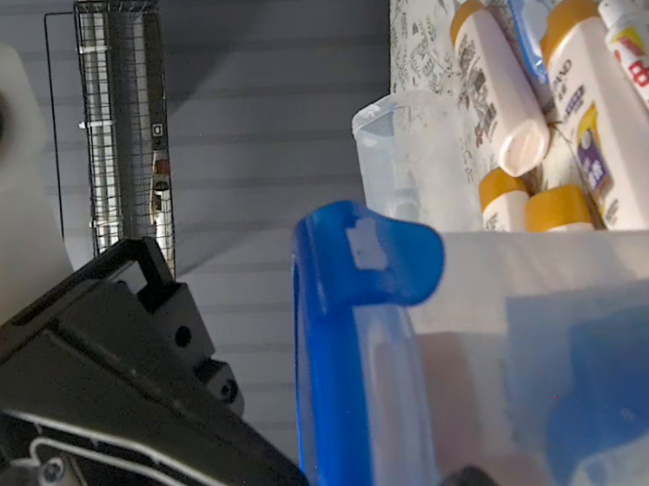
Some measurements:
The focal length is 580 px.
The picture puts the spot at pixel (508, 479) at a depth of 11 cm.
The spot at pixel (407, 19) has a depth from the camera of 60 cm.
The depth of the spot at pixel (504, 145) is 33 cm.
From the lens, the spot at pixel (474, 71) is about 36 cm away.
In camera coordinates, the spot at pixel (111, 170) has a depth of 69 cm.
